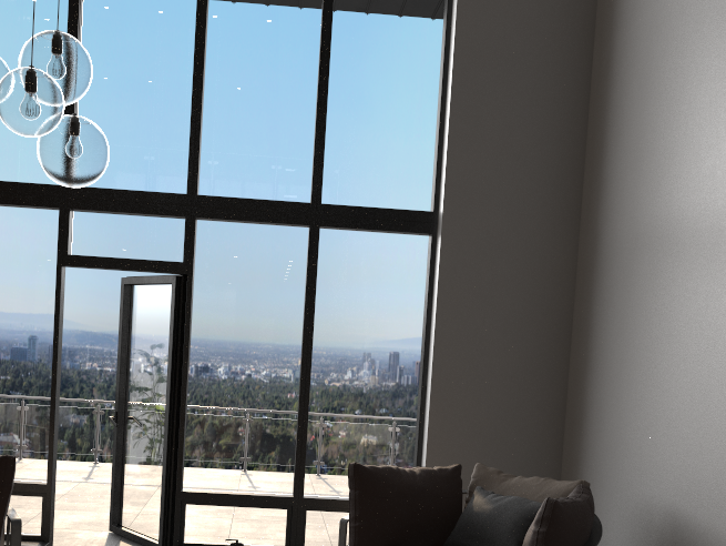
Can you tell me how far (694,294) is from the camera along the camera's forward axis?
4.91 m

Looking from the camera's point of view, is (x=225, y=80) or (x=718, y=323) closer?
(x=718, y=323)

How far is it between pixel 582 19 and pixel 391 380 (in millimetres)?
2767

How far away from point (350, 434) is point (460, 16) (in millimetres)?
2945

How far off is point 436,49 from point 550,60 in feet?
2.61

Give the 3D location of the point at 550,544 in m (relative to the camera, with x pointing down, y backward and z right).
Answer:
(1.28, -4.49, 0.89)

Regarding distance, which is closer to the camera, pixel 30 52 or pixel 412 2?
pixel 30 52

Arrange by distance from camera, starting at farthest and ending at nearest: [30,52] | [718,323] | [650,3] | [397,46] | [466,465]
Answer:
[397,46]
[466,465]
[650,3]
[718,323]
[30,52]

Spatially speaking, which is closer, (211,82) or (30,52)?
(30,52)

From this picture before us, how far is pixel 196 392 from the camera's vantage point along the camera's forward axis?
6758 millimetres

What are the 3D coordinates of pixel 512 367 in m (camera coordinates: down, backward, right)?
(0.66, -6.72, 1.03)

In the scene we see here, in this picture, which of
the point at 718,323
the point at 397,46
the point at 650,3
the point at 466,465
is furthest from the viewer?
the point at 397,46

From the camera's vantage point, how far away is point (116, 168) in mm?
6815

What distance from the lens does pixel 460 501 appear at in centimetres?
562

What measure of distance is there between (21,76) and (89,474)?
823cm

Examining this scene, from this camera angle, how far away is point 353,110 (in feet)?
23.0

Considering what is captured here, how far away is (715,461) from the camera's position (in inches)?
176

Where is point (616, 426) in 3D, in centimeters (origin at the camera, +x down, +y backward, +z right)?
(91, -575, 151)

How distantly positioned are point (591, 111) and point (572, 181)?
0.47 m

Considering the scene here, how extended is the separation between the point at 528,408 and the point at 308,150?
236 centimetres

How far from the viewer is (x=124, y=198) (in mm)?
6700

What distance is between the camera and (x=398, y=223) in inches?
271

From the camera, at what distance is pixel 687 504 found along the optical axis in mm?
4710
